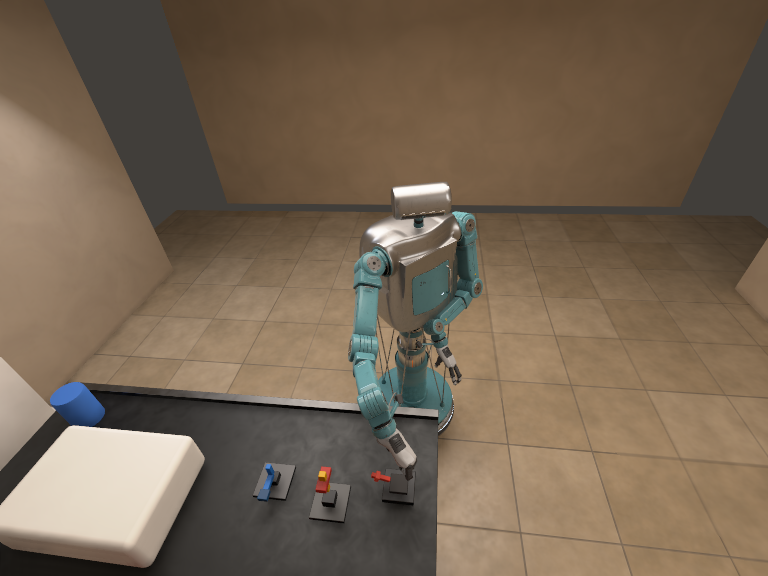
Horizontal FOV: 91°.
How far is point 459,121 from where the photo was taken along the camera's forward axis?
397.3 centimetres

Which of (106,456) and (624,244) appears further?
(624,244)

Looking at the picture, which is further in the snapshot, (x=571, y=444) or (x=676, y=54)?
(x=676, y=54)

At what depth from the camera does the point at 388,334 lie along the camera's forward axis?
9.485ft

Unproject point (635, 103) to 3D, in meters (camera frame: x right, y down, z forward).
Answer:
(2.441, -1.791, 3.676)

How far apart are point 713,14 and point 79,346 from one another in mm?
5733

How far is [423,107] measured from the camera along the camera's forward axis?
3932mm

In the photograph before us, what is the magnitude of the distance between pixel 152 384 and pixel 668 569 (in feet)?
10.054

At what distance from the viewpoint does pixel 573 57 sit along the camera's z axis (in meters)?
3.511

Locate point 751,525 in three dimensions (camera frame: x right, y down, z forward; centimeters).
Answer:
(172.3, 111.4, 177.6)

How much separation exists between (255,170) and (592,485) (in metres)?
4.464

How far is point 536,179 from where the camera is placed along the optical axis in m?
4.246

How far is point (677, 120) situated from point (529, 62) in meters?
1.591

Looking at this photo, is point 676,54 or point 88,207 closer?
point 88,207

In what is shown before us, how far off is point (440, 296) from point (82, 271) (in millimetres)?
2718

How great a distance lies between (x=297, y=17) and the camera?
358.5 centimetres

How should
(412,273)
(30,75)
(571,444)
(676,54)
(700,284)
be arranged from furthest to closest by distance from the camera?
(676,54)
(700,284)
(30,75)
(571,444)
(412,273)

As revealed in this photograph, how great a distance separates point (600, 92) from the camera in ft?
11.993

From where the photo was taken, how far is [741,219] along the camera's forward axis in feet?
12.970

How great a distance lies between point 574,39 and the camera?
134.94 inches

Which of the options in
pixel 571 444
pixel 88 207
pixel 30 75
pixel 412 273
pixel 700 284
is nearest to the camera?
pixel 412 273

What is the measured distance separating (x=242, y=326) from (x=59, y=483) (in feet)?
6.745

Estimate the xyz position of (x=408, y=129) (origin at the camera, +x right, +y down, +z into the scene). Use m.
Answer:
(0.264, -1.710, 4.085)
